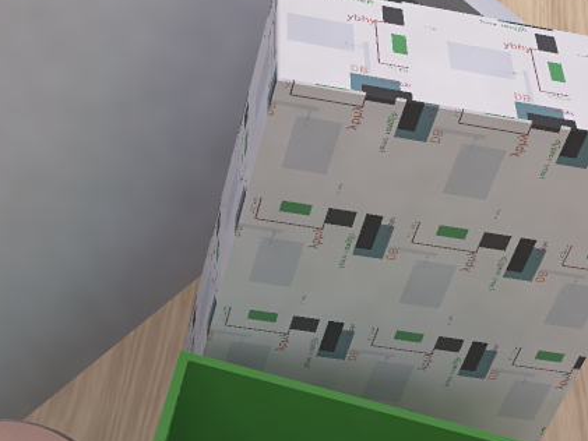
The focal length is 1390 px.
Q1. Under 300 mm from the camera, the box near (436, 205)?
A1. No.

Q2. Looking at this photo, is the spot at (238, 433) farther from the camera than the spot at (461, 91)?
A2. Yes.

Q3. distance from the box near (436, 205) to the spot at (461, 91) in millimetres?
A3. 48 mm.

